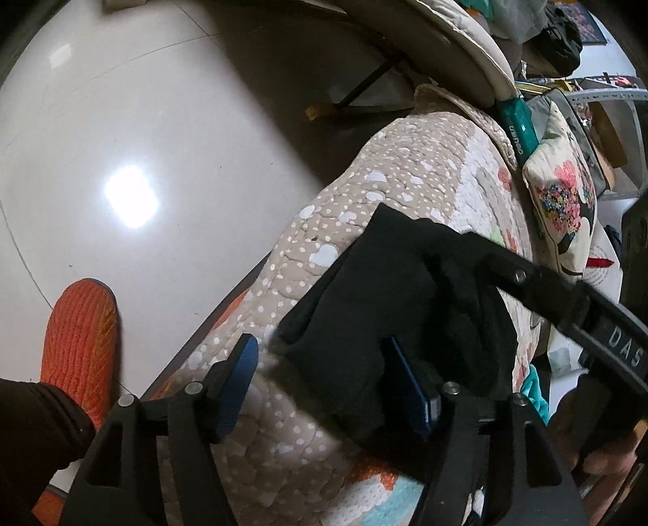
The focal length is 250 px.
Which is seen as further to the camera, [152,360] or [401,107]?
[401,107]

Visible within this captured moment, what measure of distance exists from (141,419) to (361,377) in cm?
8.9

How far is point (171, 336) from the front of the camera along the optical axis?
0.34 metres

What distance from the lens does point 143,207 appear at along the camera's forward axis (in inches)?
12.68

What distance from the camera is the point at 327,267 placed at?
141mm

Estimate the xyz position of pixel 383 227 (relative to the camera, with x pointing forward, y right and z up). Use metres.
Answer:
(0.131, 0.032, 0.025)

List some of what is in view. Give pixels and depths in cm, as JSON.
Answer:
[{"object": "tiled floor", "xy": [142, 142], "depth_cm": 30.9}, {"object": "quilted patterned cover", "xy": [425, 162], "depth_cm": 20.7}]

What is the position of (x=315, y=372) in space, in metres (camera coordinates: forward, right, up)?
(0.101, -0.003, -0.043)

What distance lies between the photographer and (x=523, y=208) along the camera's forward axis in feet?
1.11

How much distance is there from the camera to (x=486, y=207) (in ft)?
0.78

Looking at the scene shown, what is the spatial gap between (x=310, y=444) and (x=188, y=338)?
1.128 ft

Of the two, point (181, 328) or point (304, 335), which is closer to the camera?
point (304, 335)

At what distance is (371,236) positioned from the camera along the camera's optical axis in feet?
0.42

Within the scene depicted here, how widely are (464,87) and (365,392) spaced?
0.46m

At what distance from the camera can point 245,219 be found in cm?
43.9

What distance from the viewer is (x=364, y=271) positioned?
4.76 inches

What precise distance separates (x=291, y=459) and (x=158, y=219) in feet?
1.30

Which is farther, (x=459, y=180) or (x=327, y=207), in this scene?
(x=459, y=180)
